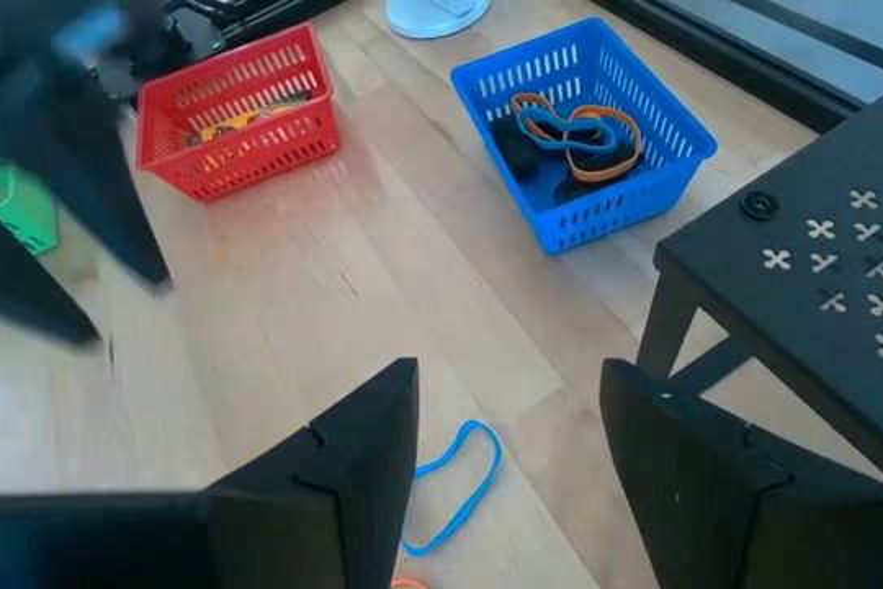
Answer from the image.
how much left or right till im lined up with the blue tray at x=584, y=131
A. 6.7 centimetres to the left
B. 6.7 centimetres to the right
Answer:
B
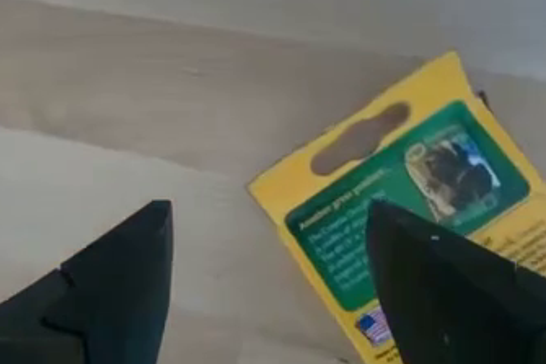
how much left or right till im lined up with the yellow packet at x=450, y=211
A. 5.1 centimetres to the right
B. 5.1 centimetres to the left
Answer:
A
